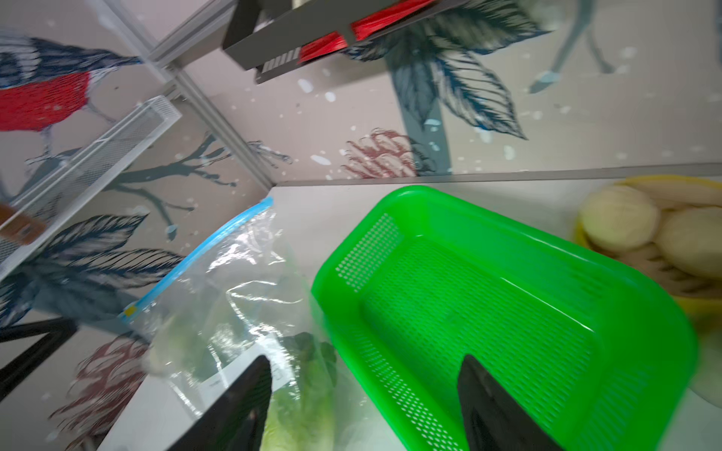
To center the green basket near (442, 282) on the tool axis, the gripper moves 5.1 inches to the right and 7.2 inches down.
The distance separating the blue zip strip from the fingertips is 11.7 inches.
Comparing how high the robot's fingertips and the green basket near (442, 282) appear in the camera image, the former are lower.
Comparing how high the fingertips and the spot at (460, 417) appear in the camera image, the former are higher.
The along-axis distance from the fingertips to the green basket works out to 10.8 inches.
